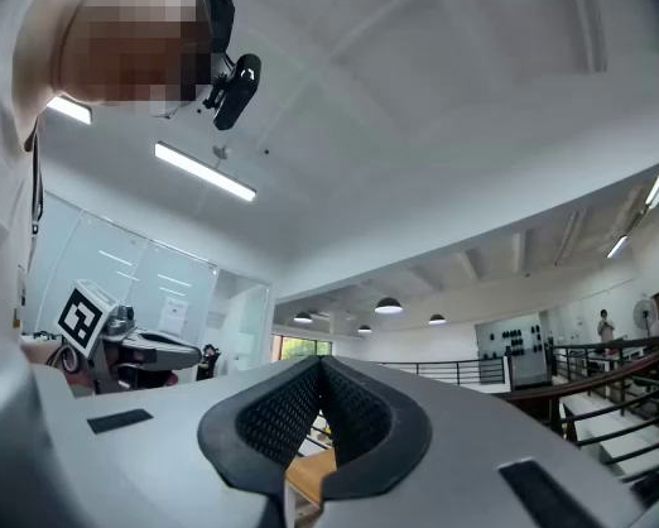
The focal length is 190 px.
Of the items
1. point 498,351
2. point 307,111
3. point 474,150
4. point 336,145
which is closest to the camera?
point 474,150

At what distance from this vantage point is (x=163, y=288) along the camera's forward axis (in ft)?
6.974

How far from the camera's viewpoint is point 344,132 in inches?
84.06

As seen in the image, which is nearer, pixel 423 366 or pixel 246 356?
pixel 246 356

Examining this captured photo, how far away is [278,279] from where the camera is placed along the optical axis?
341.9 centimetres

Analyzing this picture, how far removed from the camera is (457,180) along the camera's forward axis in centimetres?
157.4

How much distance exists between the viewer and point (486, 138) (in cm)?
140.1

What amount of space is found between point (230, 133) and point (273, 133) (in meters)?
0.598

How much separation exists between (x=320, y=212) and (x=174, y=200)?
2459 millimetres

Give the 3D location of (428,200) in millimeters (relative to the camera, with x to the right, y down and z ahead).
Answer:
(1011, -647, 1765)

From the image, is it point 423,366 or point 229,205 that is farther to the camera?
point 423,366

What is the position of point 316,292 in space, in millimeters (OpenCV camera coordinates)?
(-195, 418, 2786)

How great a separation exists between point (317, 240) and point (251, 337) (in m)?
2.037

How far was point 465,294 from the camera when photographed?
232.76 inches

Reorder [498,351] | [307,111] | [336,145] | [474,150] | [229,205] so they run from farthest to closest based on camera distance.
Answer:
[498,351] > [229,205] > [336,145] > [307,111] > [474,150]

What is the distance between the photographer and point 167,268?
7.312 ft

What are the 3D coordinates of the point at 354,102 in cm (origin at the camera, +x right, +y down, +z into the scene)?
(28.3, -185.4, 179.8)

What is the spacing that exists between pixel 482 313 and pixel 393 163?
6.122 m

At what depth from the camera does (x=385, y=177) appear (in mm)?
2336

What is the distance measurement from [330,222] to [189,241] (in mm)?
2208

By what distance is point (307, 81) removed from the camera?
1596mm

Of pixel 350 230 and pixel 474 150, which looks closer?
pixel 474 150

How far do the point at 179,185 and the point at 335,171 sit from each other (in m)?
2.482
